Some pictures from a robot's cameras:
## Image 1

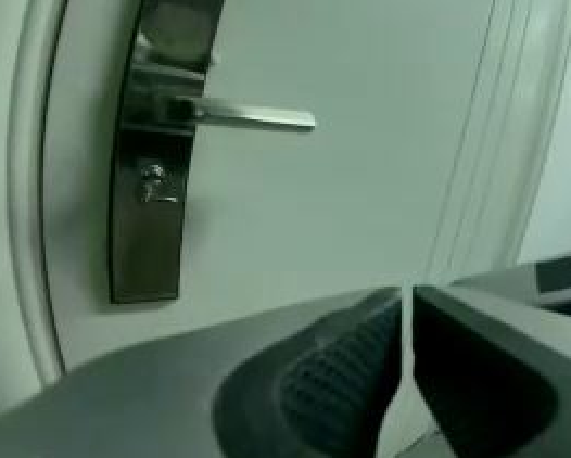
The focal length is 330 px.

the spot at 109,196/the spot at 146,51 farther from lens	The spot at 109,196.
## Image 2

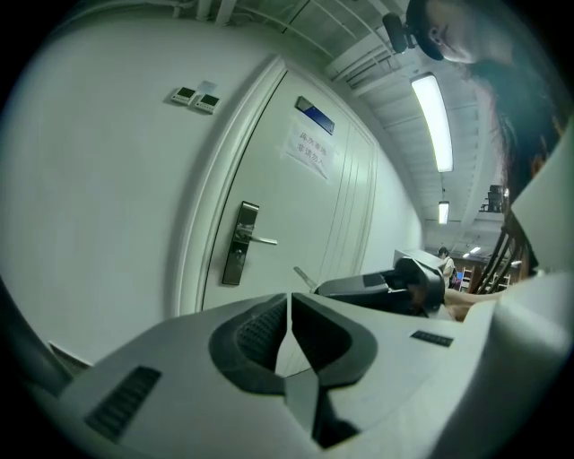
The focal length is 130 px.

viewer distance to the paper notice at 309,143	25.2 in.
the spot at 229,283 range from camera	19.2 in.
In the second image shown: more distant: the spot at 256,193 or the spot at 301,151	The spot at 301,151.
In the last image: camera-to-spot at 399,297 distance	4.5 in.
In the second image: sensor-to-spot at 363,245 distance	36.7 in.
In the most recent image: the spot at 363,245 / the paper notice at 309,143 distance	30.8 in.
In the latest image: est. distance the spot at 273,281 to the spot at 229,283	8.0 in.
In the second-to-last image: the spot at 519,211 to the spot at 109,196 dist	34.6 in.
